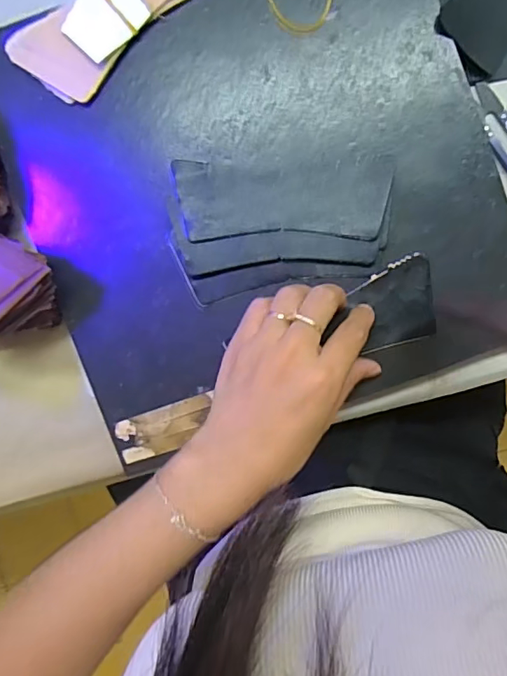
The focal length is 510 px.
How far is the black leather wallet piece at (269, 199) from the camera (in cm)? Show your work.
Endpoints: (176, 199), (389, 195)
Real size ≈ 13.9 cm
Apparent size = √((389 - 176)² + (199 - 195)²) = 213 px
Distance = focal length · real size / apparent size = 510 · 13.9 / 213 = 33.3 cm
